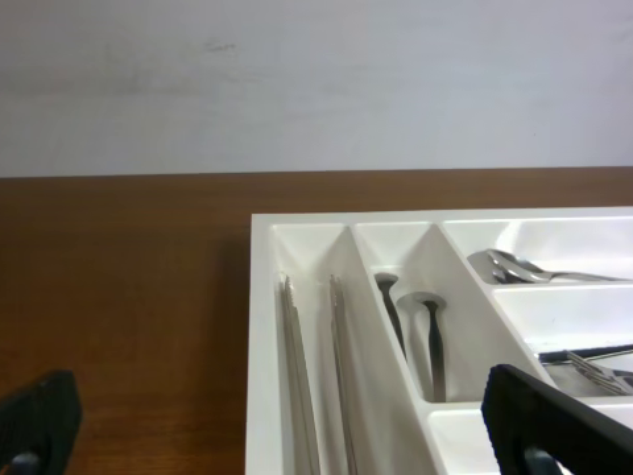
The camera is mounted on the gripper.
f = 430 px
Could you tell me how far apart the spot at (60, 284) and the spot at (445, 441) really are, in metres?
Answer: 0.345 metres
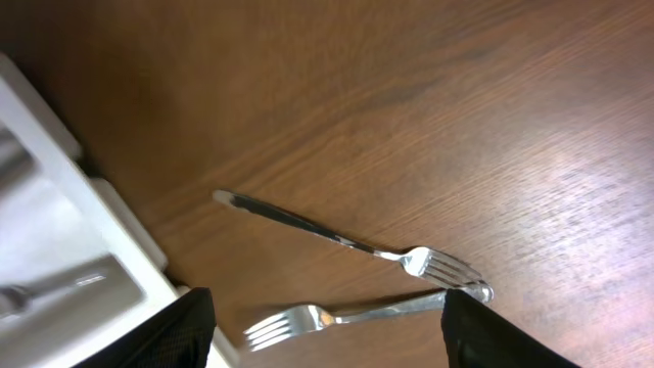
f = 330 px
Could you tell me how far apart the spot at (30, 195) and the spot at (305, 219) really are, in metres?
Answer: 0.215 metres
